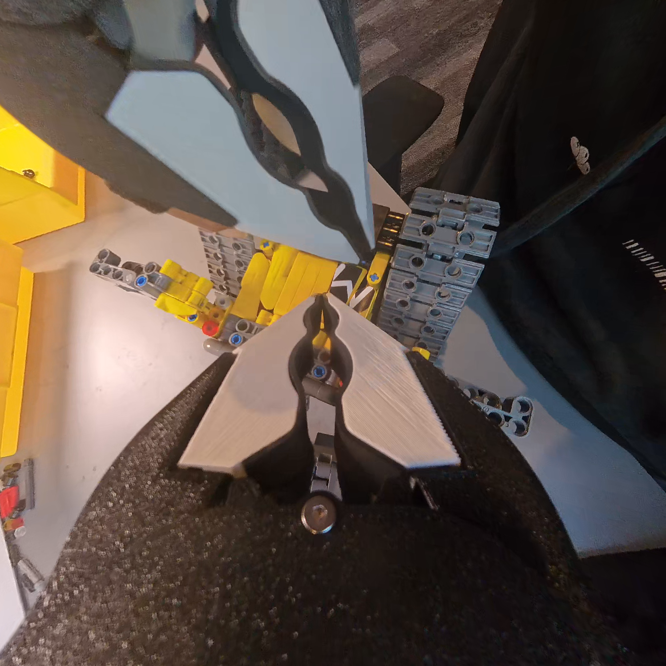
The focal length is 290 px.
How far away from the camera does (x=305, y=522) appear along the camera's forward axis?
0.169 feet

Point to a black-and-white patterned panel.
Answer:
[343,290]

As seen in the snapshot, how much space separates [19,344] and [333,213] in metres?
0.351

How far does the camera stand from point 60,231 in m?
0.318

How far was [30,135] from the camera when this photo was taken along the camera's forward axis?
0.360m

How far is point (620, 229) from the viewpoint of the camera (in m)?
0.141

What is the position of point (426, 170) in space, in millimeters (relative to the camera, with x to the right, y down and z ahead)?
(352, -619, 1107)

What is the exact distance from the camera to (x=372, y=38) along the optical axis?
1.283 m

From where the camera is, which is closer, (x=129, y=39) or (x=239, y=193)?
(x=129, y=39)

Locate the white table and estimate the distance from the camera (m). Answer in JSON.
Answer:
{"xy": [103, 357], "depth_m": 0.274}

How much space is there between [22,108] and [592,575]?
1.032ft

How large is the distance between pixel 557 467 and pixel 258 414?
0.748 ft

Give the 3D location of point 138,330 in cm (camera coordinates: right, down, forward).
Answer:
(-18.6, -0.3, 27.6)

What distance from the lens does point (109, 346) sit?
27.6 centimetres

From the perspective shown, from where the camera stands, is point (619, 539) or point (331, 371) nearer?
point (331, 371)

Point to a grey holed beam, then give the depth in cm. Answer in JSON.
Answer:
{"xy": [507, 414], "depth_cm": 11.6}

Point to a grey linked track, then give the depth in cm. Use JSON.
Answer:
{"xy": [439, 267], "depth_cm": 13.1}

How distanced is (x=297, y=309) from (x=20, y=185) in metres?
0.319

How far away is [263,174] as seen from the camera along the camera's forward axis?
0.093m

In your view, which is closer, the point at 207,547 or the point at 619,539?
the point at 207,547

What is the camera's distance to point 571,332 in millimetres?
179

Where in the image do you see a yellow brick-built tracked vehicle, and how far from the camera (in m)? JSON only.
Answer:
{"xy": [281, 278], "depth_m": 0.156}
